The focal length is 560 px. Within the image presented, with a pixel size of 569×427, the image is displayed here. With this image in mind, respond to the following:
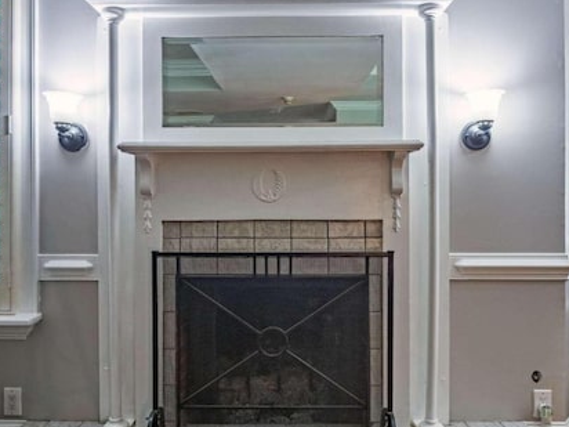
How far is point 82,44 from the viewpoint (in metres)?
2.49

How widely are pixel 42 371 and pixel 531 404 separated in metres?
2.20

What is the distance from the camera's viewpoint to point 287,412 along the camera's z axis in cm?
233

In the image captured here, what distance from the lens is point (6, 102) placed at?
247 cm

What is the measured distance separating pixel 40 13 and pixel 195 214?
45.0 inches

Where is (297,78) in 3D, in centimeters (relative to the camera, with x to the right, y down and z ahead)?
(6, -60, 246)

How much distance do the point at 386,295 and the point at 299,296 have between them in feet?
1.33

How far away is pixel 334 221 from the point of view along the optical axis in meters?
2.49

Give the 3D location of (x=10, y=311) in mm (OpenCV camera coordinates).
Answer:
(-1220, 435, 2511)

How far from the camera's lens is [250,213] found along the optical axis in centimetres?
247

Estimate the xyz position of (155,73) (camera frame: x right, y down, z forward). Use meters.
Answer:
(-0.57, -0.62, 2.46)

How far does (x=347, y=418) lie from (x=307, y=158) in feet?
3.59

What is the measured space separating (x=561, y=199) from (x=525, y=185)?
17 centimetres

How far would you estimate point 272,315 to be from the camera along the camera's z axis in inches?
91.8

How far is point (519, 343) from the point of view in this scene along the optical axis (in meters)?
2.54

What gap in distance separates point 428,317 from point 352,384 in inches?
17.8

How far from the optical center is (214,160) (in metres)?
2.47

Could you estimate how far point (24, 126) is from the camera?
2488mm
